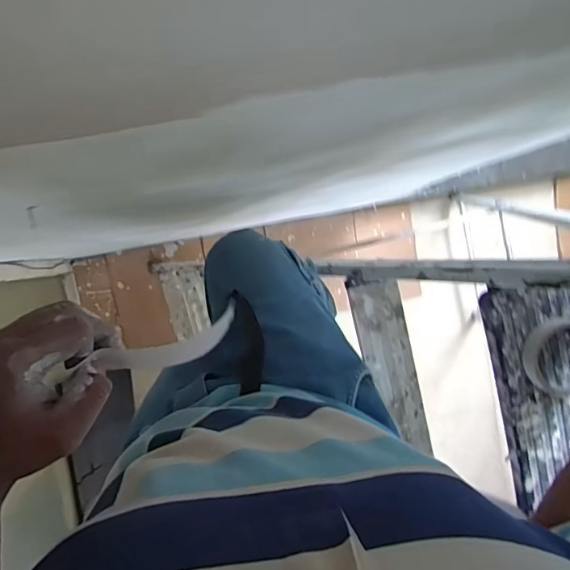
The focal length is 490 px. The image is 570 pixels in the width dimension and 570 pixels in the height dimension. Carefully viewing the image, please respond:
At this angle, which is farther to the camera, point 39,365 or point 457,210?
point 457,210

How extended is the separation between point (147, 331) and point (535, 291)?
5.791 feet

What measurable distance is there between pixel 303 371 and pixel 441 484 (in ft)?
0.99

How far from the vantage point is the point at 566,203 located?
2437 millimetres

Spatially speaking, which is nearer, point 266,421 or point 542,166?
point 266,421

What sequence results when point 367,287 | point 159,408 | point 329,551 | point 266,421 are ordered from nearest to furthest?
point 329,551
point 266,421
point 159,408
point 367,287

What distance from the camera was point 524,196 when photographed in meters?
2.14

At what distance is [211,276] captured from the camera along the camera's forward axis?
79.5 cm

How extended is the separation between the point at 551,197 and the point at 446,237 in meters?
0.55

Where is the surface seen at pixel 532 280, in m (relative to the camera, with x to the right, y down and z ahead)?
(0.265, -0.005, 0.522)

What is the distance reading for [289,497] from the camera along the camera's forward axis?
291 mm

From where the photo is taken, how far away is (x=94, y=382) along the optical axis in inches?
12.15

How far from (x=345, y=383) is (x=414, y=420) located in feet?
0.91

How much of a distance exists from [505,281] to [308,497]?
1.249ft

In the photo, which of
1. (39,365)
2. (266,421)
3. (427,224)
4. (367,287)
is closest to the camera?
(39,365)

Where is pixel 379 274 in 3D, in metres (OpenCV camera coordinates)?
(0.145, -0.017, 0.750)

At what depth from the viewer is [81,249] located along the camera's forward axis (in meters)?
1.64

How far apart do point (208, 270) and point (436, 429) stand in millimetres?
1782

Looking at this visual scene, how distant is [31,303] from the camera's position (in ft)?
6.38

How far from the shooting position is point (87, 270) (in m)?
2.01

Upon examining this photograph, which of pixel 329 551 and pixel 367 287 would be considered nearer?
pixel 329 551

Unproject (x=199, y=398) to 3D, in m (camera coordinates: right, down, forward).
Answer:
(-0.112, 0.148, 0.640)

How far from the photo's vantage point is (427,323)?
2210 mm
